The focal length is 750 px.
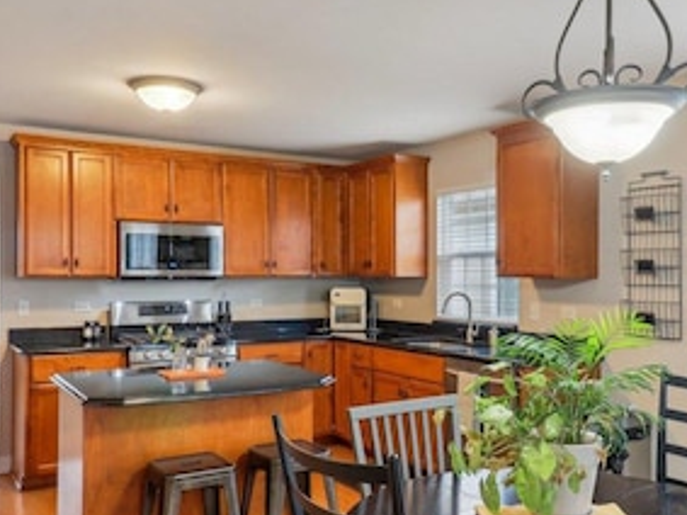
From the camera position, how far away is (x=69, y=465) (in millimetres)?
3356

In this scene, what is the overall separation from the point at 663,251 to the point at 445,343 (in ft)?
6.32

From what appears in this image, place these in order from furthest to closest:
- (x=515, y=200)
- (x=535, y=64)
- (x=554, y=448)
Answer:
(x=515, y=200) → (x=535, y=64) → (x=554, y=448)

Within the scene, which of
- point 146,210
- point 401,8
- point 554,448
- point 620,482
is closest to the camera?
point 554,448

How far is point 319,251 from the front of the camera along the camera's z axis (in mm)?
6319

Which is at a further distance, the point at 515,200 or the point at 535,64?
the point at 515,200

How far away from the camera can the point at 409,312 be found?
6.33 meters

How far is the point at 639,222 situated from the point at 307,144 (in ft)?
9.07

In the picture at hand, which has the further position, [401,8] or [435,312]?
[435,312]

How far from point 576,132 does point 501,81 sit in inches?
90.7

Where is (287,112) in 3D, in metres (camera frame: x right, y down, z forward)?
(-0.35, -0.91, 4.84)

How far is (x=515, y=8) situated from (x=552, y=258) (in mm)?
1737

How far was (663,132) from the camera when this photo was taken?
12.9 ft

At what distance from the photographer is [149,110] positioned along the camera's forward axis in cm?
480

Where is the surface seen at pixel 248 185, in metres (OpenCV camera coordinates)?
(-0.73, -0.55, 5.98)

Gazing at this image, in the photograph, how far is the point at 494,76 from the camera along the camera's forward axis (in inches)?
157

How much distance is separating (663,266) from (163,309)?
11.9ft

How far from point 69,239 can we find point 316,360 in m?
2.08

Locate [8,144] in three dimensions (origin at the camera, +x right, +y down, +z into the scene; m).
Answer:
(-2.28, -0.76, 5.29)

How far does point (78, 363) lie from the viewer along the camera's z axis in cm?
498

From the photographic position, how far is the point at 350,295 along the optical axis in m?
6.41

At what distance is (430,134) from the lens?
5575 millimetres
